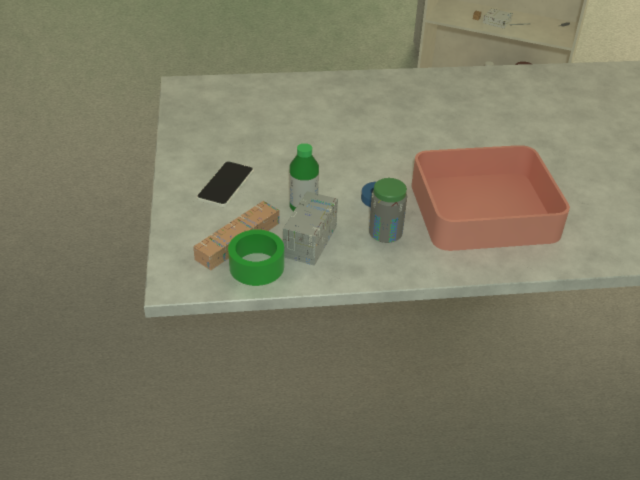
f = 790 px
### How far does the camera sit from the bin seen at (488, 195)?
It's 1.65m away.

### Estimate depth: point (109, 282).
2.59m or so.

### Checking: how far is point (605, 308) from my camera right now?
2.56m or so.

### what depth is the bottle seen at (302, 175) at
Somewhere near 1.53m.

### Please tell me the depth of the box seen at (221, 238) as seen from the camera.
1.47m.

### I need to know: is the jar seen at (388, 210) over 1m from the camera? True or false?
True

